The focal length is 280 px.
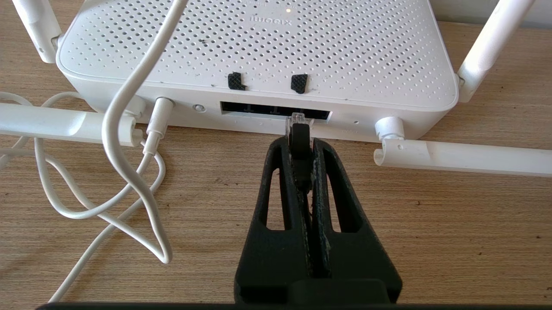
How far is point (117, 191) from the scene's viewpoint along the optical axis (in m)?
0.141

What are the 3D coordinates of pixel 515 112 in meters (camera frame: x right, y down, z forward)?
(0.158, -0.031, 0.184)

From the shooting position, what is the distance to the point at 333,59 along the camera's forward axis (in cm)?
14.3

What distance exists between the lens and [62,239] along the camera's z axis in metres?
0.128

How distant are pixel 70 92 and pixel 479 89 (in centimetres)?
25.9

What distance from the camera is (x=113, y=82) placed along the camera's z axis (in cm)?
13.1

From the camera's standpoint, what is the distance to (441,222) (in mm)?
145

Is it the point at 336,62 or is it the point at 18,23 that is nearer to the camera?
the point at 336,62

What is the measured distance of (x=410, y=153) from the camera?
0.136 meters

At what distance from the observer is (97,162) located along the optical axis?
0.148m

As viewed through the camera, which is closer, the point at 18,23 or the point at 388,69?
the point at 388,69

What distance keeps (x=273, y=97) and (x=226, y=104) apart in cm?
2.9

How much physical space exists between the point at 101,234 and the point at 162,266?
0.106ft

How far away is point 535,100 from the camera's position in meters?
0.190

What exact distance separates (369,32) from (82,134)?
152 millimetres

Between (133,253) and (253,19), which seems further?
(253,19)

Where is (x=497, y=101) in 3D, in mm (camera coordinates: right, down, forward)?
(149, -39, 187)

